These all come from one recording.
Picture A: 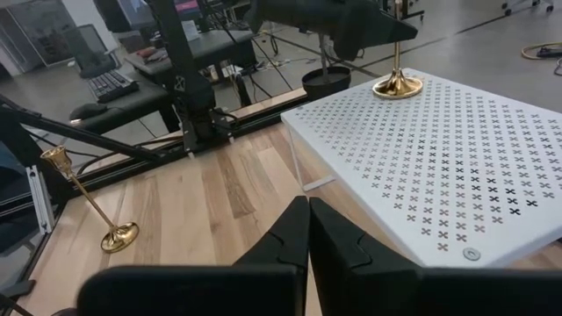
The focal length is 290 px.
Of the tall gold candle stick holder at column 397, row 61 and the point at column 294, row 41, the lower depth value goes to the tall gold candle stick holder at column 397, row 61.
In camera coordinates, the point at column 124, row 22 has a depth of 135.6 centimetres.
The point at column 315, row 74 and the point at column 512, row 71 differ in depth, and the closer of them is the point at column 315, row 74.
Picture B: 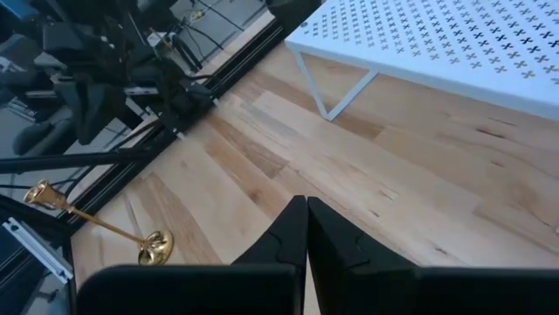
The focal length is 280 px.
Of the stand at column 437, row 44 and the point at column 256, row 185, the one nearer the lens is the stand at column 437, row 44.
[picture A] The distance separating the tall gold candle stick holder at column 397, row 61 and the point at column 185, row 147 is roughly 51.9 centimetres.
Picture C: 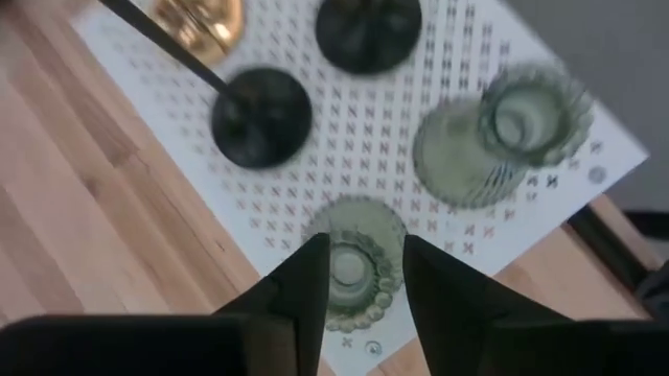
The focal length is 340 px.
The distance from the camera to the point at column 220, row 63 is 23.0 centimetres.
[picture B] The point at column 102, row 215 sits 58.2 centimetres from the camera.
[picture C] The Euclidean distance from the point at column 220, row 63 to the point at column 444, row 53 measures 14.8 centimetres.
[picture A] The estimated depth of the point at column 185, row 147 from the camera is 71.1 centimetres.
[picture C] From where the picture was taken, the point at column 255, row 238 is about 22.3 centimetres away.
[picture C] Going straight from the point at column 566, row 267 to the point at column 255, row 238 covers 30.9 centimetres.
